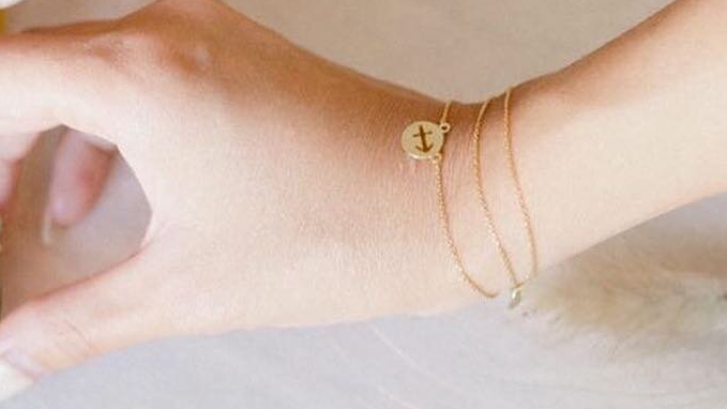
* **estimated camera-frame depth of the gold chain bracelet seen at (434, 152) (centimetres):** 52.7
